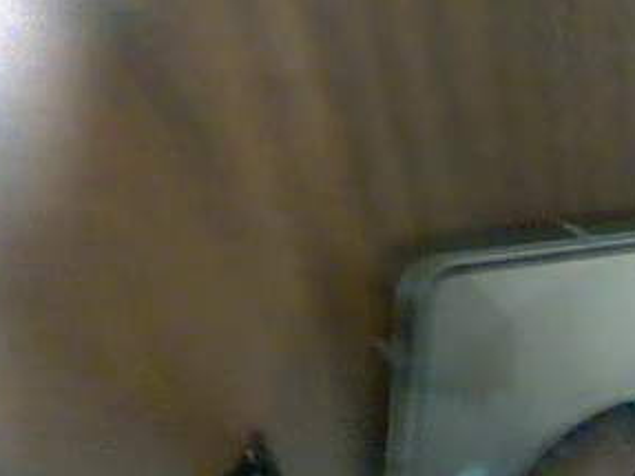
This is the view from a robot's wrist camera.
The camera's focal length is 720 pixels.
Operator: In this picture, how far from the camera is pixel 527,260?
Options: 21.2 cm | 44.8 cm | 10.0 cm | 4.7 cm
Robot: 10.0 cm
Operator: So how far away from us is pixel 255,439 in this picture?
Options: 5.1 cm | 2.7 cm | 9.8 cm
Robot: 9.8 cm
Operator: Checking: how far is pixel 164,379 from my camera right now?
Options: 9.0 cm | 19.7 cm | 1.9 cm | 4.1 cm
Robot: 9.0 cm
Operator: hey which is further back, pixel 536,355 or pixel 1,419
Options: pixel 536,355 | pixel 1,419
Robot: pixel 536,355
Operator: Judging from the image, how far is pixel 536,355 from pixel 1,419?
Options: 3.4 cm | 7.1 cm
Robot: 7.1 cm
Operator: How far do you reckon pixel 164,379 is from pixel 527,260?
Options: 2.1 cm | 7.7 cm | 3.3 cm | 5.0 cm
Robot: 5.0 cm
Operator: Depth estimate for pixel 76,209, please.
Options: 7.9 cm | 11.7 cm
Robot: 7.9 cm
Operator: Can you estimate how far pixel 361,189 is from pixel 76,209?
Options: 3.1 cm | 5.6 cm | 10.2 cm | 1.7 cm
Robot: 3.1 cm
